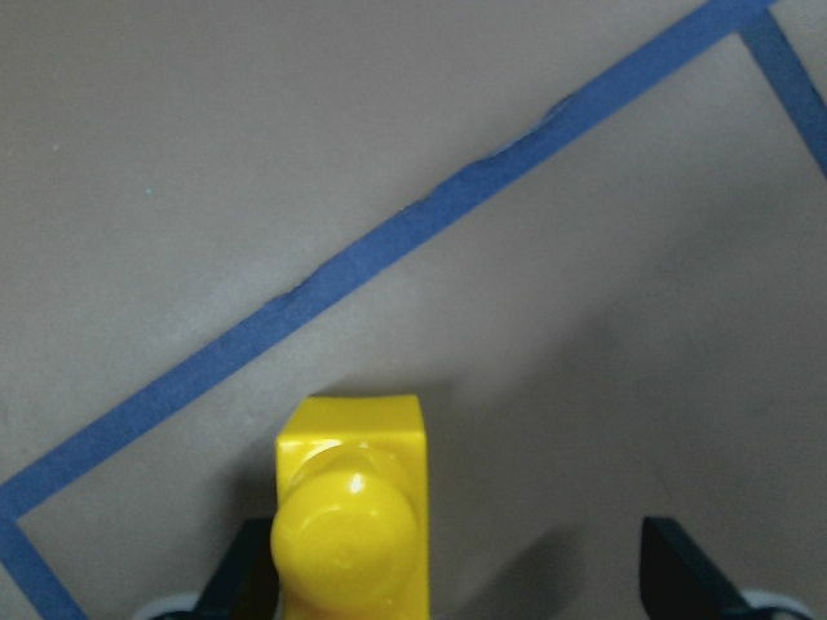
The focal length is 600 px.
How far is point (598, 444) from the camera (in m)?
0.163
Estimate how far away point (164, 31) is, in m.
0.153
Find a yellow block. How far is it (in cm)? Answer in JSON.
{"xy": [349, 541], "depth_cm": 11.4}
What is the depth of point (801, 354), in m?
0.163
